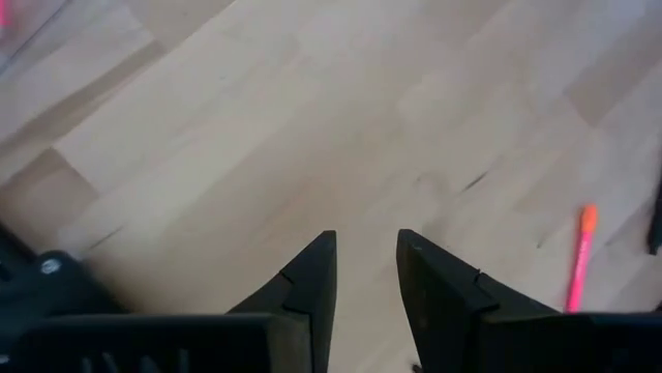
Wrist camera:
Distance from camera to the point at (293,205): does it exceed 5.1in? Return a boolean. True
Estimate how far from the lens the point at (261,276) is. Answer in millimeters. 266
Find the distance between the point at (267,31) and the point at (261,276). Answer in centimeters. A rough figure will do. 19
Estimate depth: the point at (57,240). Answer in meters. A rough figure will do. 0.24
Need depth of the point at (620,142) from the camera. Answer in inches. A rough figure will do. 13
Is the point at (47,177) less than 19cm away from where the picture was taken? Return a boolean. False
